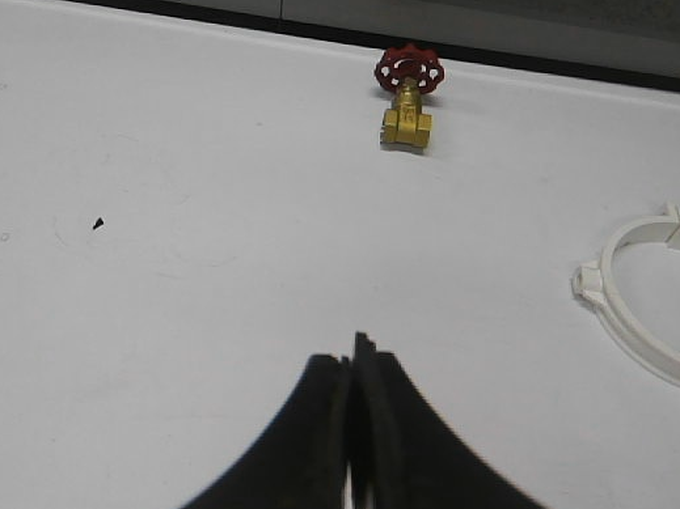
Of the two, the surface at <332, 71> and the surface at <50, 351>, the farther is the surface at <332, 71>.
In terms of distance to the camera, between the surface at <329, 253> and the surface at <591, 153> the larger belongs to the surface at <591, 153>.
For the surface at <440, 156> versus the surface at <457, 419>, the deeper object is the surface at <440, 156>.
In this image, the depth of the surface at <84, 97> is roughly 46 cm.
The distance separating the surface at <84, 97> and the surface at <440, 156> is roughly 26 cm.
